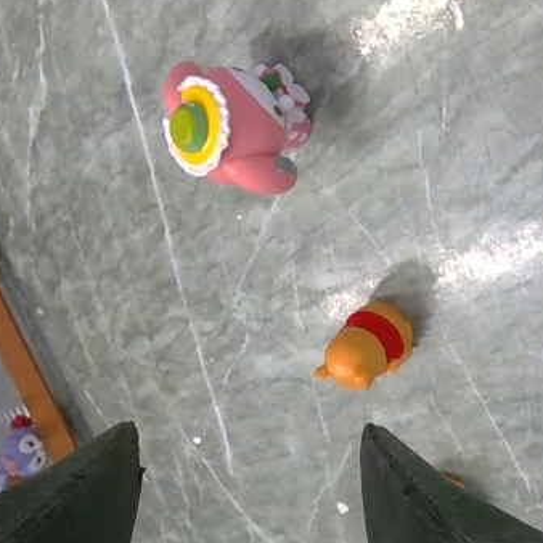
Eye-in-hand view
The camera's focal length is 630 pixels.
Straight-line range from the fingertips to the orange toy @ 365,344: 4.7 inches.
